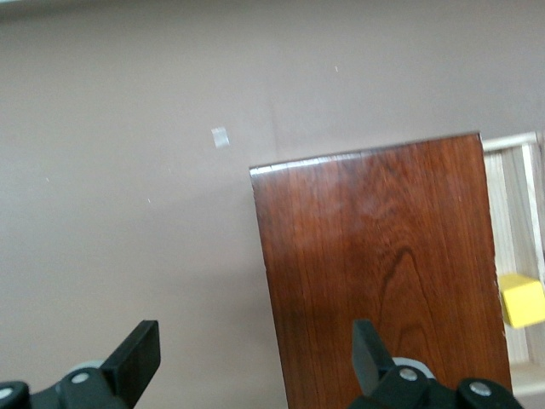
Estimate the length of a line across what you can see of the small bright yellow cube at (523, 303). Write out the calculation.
Physical size ≈ 6.5 cm
Edge pixels: (519, 274), (526, 325)
Size in the image = √((526 − 519)² + (325 − 274)²) = 51 px
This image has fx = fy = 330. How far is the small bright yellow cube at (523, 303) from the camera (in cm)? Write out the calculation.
Distance from the camera = focal length × physical size / size in the image = 330 × 6.5 / 51 = 42.1 cm
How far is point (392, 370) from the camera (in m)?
0.110
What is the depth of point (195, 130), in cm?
56.8
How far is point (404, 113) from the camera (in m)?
0.562
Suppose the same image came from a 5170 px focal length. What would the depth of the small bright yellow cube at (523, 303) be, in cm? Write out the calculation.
Distance from the camera = focal length × physical size / size in the image = 5170 × 6.5 / 51 = 658.9 cm
